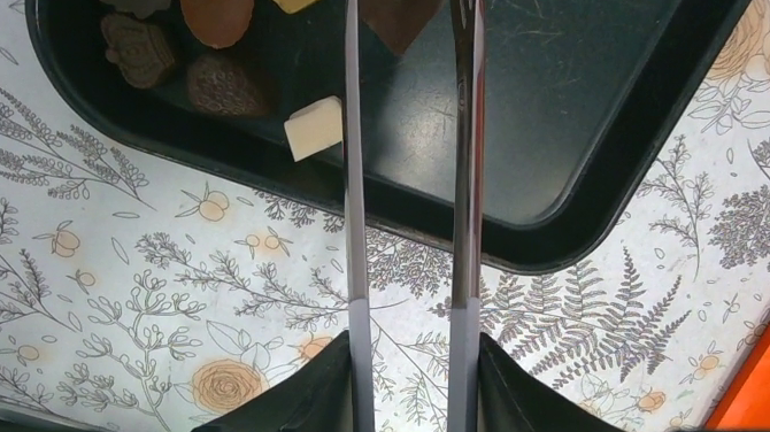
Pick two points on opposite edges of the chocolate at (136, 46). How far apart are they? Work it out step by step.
Physical size ~ 2.1 cm
Edge pixels: (116, 64), (160, 27)
Size in pixels = sqrt((160 - 116)**2 + (64 - 27)**2) = 57 px
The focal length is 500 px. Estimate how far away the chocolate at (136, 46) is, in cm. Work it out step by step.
Depth = focal length * physical size / size in pixels = 500 * 2.1 / 57 = 18.4 cm
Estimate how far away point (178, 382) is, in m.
0.27
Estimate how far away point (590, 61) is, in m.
0.22
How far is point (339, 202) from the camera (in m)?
0.21
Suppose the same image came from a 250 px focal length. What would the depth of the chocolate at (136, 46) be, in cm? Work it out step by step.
Depth = focal length * physical size / size in pixels = 250 * 2.1 / 57 = 9.2 cm
